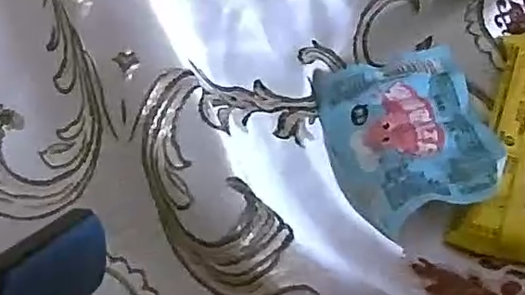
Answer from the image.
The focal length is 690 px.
- Before the grasp: does the blue snack packet fit within a 4.9 inches grip aperture? (Y/N)
- Y
- distance camera the blue snack packet
- It's roughly 10.8 inches from the lens.
